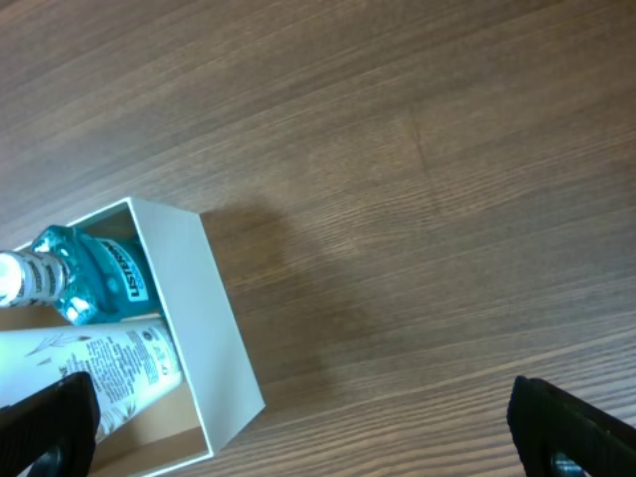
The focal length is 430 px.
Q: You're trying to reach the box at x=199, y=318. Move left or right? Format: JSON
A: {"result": "left"}
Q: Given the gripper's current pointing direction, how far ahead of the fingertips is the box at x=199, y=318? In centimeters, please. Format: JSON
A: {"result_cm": 19.6}
